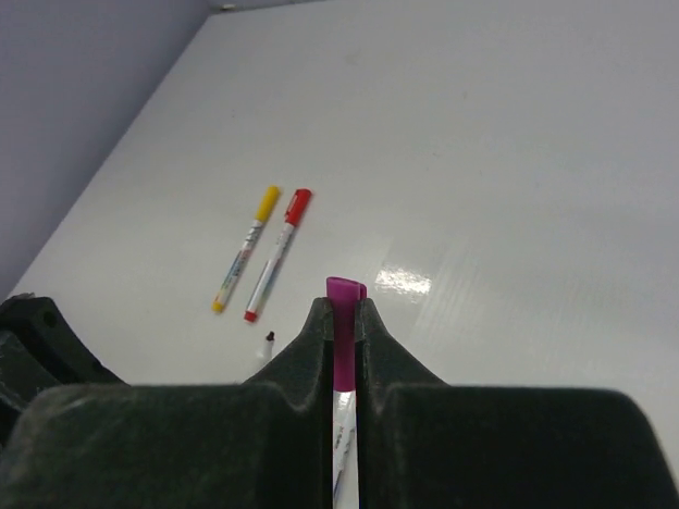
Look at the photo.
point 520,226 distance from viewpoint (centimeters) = 31.8
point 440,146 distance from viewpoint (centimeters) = 39.0
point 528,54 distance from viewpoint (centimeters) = 39.5
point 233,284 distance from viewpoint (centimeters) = 42.1
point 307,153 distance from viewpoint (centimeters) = 46.6
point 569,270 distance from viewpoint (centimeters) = 28.8
